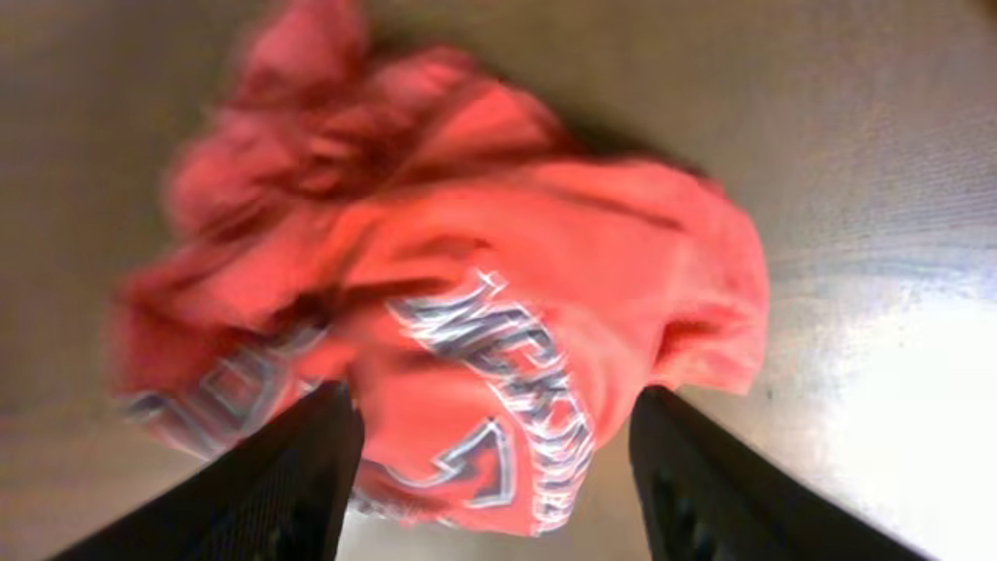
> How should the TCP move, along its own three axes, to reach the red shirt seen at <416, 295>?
Left: 0.032 metres, then down: 0.020 metres, then forward: 0.113 metres
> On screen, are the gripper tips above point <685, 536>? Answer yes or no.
Yes
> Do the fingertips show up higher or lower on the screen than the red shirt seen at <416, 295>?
Lower
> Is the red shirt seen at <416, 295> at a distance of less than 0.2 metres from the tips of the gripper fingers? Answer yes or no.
Yes
